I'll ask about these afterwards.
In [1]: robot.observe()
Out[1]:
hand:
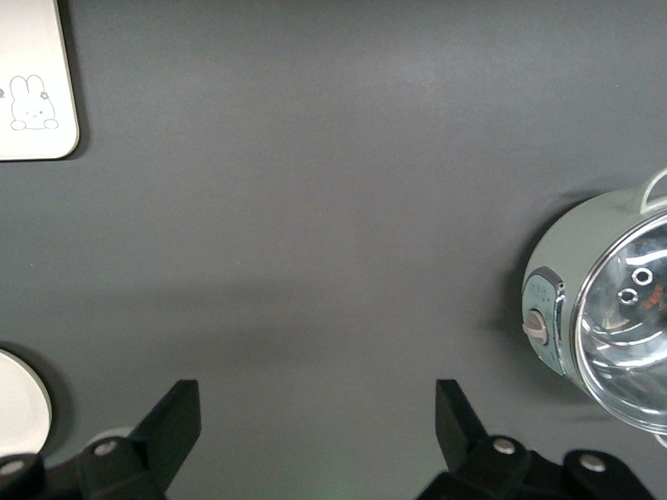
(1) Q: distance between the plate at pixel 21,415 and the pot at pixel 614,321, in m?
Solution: 0.823 m
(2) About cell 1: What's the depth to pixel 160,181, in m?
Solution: 0.510 m
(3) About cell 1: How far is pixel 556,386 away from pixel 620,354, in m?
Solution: 0.096 m
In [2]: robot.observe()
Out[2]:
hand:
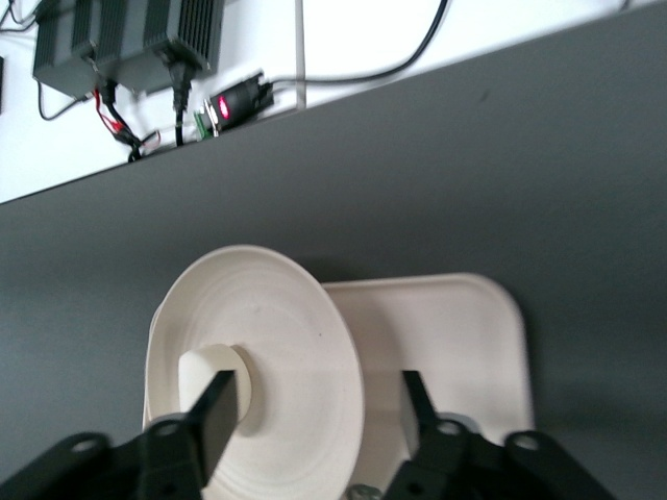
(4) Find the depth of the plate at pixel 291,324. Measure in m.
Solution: 0.305 m
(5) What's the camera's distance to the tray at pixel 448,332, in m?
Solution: 0.256 m
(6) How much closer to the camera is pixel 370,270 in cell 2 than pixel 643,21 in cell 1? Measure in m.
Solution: 0.164 m
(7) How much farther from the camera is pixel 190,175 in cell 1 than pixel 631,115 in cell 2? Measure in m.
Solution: 0.272 m
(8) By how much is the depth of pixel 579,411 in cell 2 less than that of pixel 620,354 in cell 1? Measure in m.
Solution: 0.277 m
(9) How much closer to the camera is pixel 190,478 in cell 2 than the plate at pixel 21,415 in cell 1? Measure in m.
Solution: 0.492 m
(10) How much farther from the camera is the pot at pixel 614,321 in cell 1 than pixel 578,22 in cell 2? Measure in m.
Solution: 0.238 m
